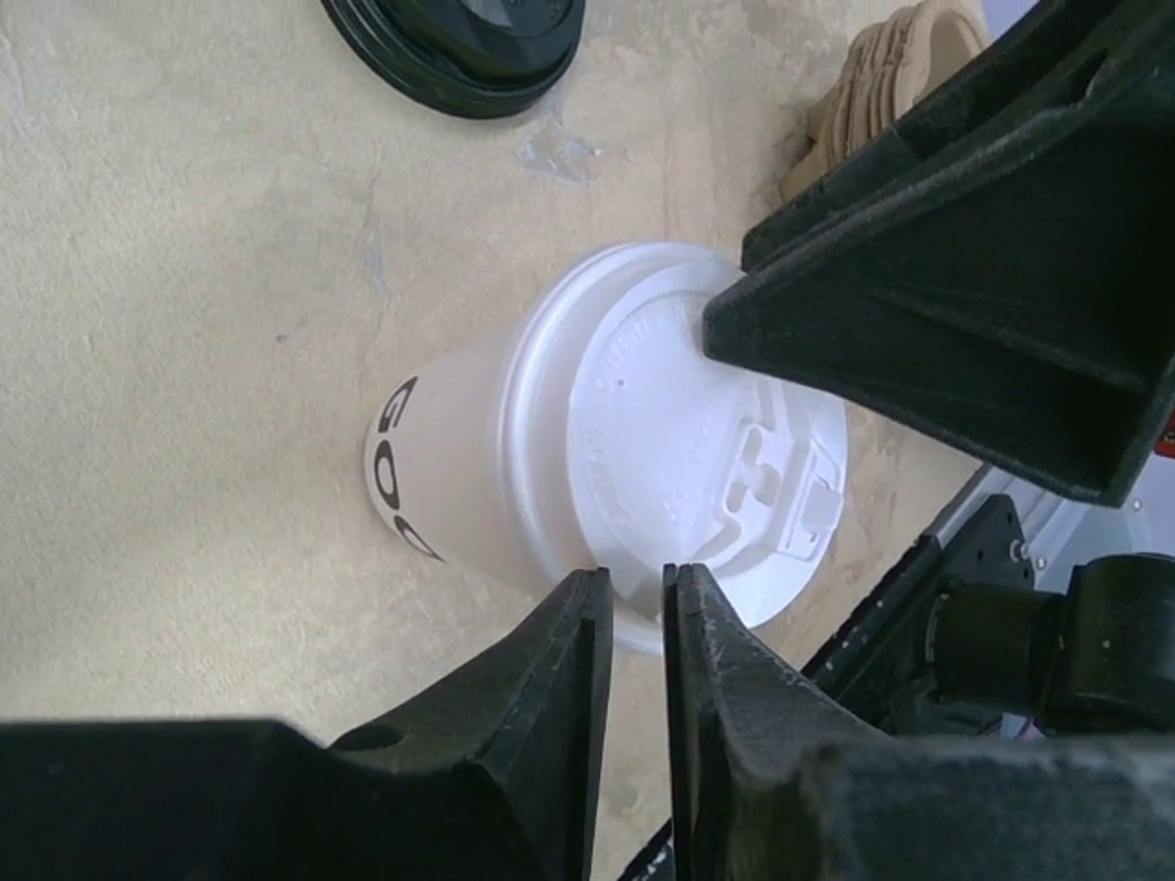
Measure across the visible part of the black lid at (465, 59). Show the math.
Real size ≈ 6.6 cm
Endpoints: (364, 59), (570, 59)
Size in the image = 570 - 364 = 206 px
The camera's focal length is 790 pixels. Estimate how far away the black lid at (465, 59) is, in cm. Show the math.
Depth = focal length × real size / size in the image = 790 × 6.6 / 206 = 25.3 cm
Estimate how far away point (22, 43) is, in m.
0.186
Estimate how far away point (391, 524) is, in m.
0.234
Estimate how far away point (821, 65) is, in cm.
38.3
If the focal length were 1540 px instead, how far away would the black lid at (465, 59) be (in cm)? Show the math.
Depth = focal length × real size / size in the image = 1540 × 6.6 / 206 = 49.3 cm
